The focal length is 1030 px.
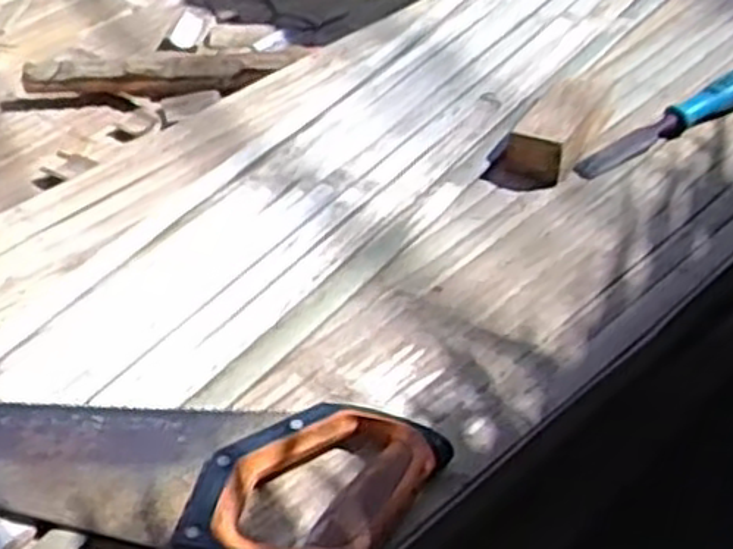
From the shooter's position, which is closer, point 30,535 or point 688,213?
point 30,535

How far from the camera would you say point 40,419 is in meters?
0.691

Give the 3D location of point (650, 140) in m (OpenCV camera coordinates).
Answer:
(0.252, -0.119, 0.925)

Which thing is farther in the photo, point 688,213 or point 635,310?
point 688,213

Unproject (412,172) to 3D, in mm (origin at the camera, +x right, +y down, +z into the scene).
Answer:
(40, -89, 900)

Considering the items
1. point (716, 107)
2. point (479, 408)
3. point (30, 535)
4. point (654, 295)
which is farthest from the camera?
point (716, 107)

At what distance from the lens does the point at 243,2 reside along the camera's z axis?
2015 mm

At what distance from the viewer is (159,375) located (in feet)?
2.396

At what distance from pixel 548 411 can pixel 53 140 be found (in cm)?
127.0

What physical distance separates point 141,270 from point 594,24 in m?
0.536

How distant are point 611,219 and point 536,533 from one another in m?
0.769

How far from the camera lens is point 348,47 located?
107.3 cm

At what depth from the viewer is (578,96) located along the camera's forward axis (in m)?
0.908

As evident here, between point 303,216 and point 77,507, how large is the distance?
1.043ft

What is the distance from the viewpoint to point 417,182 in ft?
2.914

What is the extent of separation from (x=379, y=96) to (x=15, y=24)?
1286mm

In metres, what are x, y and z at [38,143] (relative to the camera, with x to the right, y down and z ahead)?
(-0.558, -0.224, 1.732)

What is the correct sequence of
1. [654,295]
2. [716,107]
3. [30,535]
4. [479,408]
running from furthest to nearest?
[716,107]
[654,295]
[479,408]
[30,535]

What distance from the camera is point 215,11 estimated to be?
199.7 centimetres

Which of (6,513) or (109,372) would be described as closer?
(6,513)

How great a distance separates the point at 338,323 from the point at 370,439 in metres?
0.122

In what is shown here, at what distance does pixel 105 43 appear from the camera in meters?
1.949

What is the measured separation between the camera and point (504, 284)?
31.53 inches
